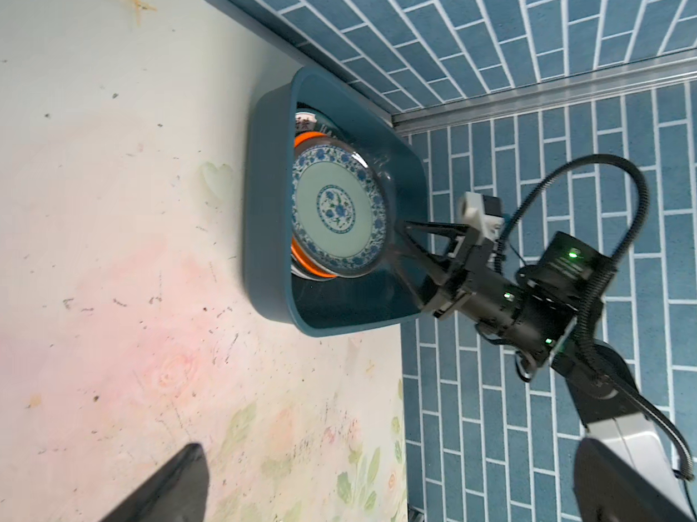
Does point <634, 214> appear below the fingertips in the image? No.
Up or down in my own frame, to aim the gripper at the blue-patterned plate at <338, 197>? Down.
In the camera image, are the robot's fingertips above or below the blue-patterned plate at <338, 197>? Below.
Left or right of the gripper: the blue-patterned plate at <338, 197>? Left.
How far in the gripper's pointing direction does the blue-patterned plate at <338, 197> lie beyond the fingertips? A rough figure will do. About 0.37 m.
